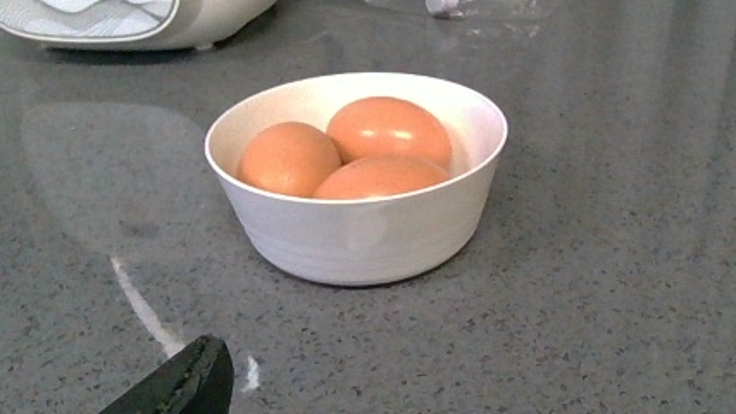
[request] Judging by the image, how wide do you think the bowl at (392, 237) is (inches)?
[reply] ~3.8 in
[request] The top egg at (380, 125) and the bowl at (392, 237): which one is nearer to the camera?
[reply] the bowl
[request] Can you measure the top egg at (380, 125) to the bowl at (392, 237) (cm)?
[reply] ~7.2 cm
